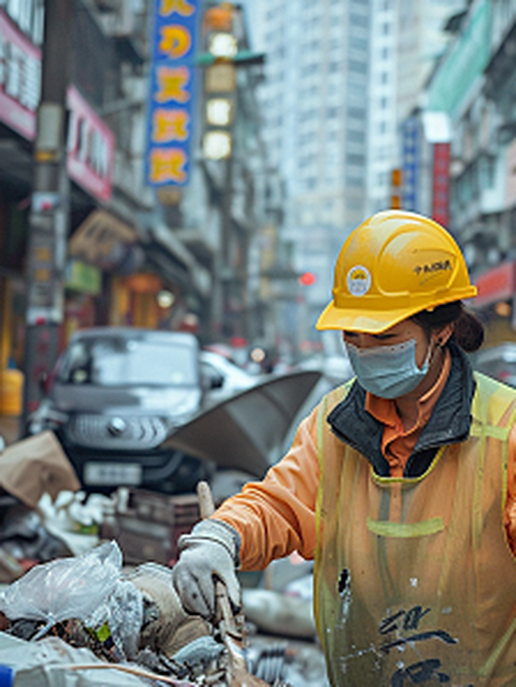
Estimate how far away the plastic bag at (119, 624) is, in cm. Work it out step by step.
Opposite edges: (136, 587), (98, 636)
Actual span ≈ 14.4 cm
Apparent span = √((136 − 98)² + (636 − 587)²) = 62 px
Focal length ≈ 1060 px
Distance from the camera = focal length × actual span ÷ apparent span = 1060 × 14.4 ÷ 62 = 246.2 cm
